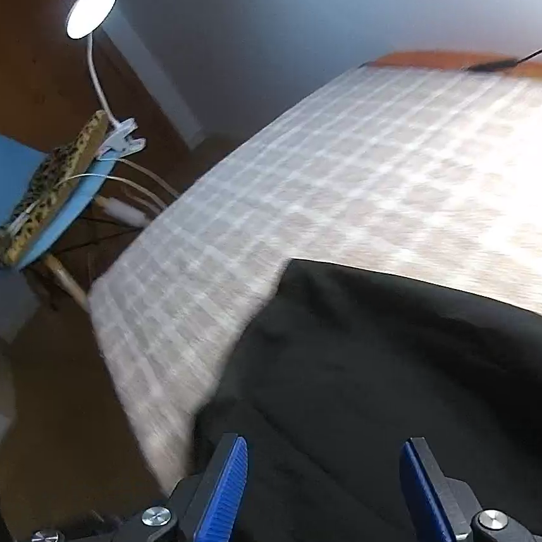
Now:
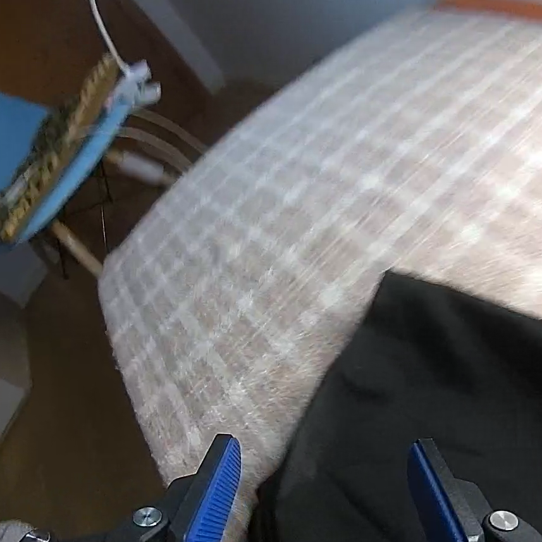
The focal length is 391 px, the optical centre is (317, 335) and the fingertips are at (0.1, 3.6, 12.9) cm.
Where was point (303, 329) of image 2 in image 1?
[237, 307]
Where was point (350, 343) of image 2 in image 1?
[265, 308]
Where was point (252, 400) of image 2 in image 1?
[200, 359]
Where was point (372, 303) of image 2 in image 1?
[281, 281]
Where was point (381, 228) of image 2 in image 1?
[296, 238]
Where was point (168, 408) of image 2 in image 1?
[141, 377]
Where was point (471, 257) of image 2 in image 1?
[354, 248]
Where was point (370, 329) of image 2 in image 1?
[280, 299]
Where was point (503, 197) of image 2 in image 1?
[385, 207]
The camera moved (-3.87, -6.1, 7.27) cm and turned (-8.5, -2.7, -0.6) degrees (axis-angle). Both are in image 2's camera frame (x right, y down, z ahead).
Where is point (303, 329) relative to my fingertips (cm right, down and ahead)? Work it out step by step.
In image 1: (237, 307)
Lens distortion: small
Corrected for the turn = (237, 307) rotated by (8.5, 2.7, 0.6) degrees = (255, 247)
Parallax in y = 247 - 329 = -82 px
Pixels from centre = 247 - 335 = -88 px
Depth = (focal length * move down - pixels from centre * move ahead) / parallax = (391 * (-6.1) - (-88) * 7.27) / (-82) = (-2385.1 - (-639.76)) / (-82) = -1745.34 / (-82) = 21.3 cm
Right of the camera = (x - centre x) * depth / focal length = (303 - 317) * 21.3 / 391 = -0.8 cm
Down from the camera = (y - centre y) * depth / focal length = (329 - 335) * 21.3 / 391 = -0.3 cm
From the fingertips = (right, down, depth) - fingertips = (-0.8, -0.3, 21.3) - (0.1, 3.6, 12.9) = (-0.9, -3.9, 8.4) cm
Between the fingers? no
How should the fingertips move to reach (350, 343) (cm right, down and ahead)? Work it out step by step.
In image 1: (265, 308)
Lens distortion: small
Corrected for the turn = (265, 308) rotated by (8.5, 2.7, 0.6) degrees = (283, 249)
Parallax in y = 249 - 343 = -94 px
Pixels from centre = 249 - 335 = -86 px
Depth = (focal length * move down - pixels from centre * move ahead) / parallax = (391 * (-6.1) - (-86) * 7.27) / (-94) = (-2385.1 - (-625.22)) / (-94) = -1759.88 / (-94) = 18.7 cm
Right of the camera = (x - centre x) * depth / focal length = (350 - 317) * 18.7 / 391 = 1.6 cm
Down from the camera = (y - centre y) * depth / focal length = (343 - 335) * 18.7 / 391 = 0.4 cm
From the fingertips = (right, down, depth) - fingertips = (1.6, 0.4, 18.7) - (0.1, 3.6, 12.9) = (1.5, -3.2, 5.8) cm
Between the fingers? no
